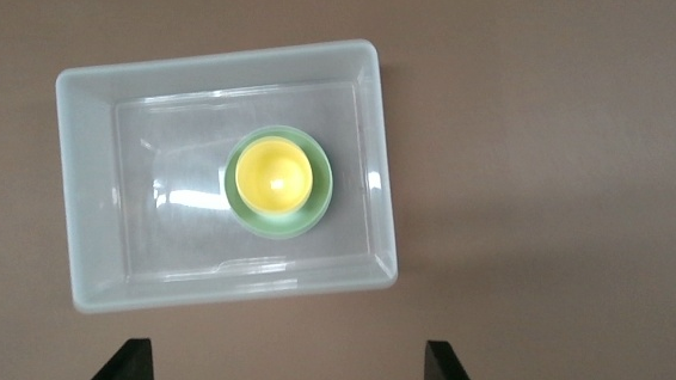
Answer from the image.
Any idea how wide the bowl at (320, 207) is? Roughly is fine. 12 cm
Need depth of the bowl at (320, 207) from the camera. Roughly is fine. 52 cm
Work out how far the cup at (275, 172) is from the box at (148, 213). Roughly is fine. 17 cm
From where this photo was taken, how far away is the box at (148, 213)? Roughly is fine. 55 cm
